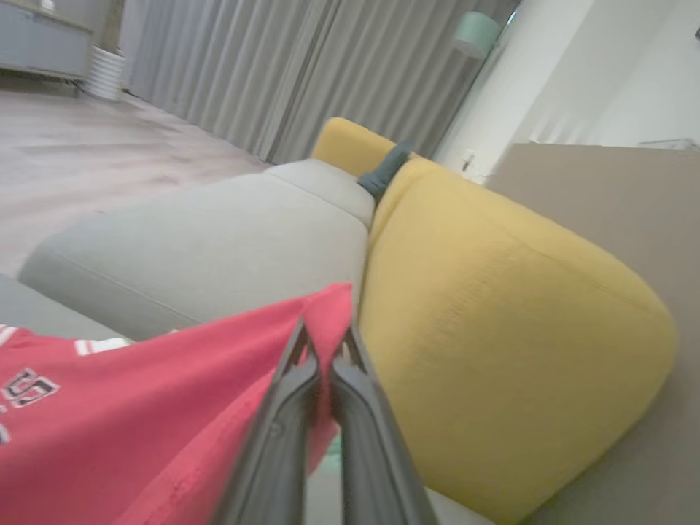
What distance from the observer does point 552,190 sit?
1045 mm

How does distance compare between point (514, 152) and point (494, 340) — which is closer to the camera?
point (494, 340)

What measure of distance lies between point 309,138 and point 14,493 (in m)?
3.670

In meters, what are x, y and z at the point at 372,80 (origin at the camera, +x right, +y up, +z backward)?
(0.198, 1.619, -3.354)

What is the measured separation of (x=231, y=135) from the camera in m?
3.573

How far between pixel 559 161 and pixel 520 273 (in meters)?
0.848

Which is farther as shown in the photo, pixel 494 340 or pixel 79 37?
pixel 79 37

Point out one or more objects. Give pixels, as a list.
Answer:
- jersey (74, 422)

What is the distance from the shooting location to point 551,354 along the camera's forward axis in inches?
16.42

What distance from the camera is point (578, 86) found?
1509 mm

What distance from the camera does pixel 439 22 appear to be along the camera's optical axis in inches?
125.66

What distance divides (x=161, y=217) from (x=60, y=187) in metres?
1.019

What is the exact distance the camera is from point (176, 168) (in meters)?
2.186

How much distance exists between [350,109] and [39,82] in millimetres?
2462

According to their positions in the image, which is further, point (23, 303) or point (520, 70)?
point (520, 70)

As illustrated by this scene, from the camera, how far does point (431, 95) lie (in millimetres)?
3349

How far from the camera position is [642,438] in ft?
1.512

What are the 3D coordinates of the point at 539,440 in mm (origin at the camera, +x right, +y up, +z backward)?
(239, -225, -450)
